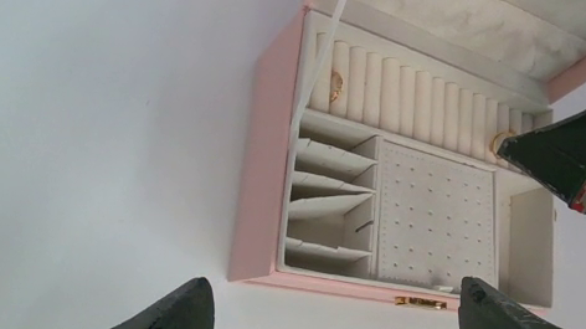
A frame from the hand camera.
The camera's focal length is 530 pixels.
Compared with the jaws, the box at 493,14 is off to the right.
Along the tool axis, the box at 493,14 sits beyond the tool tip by 25.8 cm.
